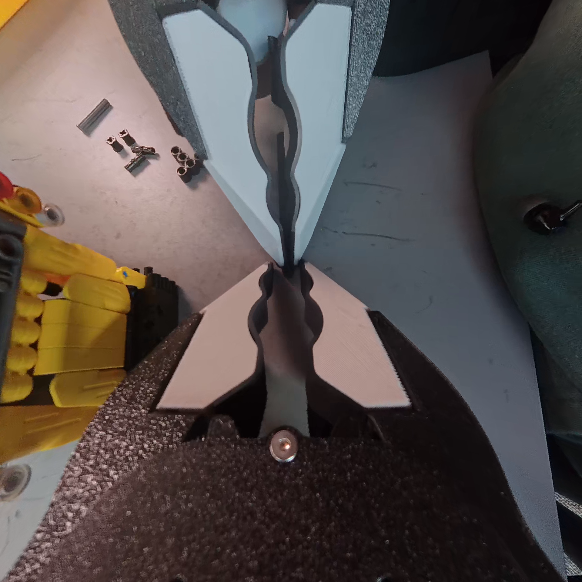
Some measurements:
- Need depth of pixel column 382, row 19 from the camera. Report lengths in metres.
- 0.087 m.
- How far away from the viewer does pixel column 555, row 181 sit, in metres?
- 0.112 m.
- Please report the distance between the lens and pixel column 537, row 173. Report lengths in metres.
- 0.119 m.
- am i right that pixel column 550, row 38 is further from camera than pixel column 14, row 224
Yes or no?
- Yes.
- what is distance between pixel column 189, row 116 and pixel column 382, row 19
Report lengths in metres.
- 0.077 m.
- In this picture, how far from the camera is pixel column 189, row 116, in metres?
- 0.090 m.
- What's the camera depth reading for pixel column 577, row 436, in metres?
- 0.123 m.
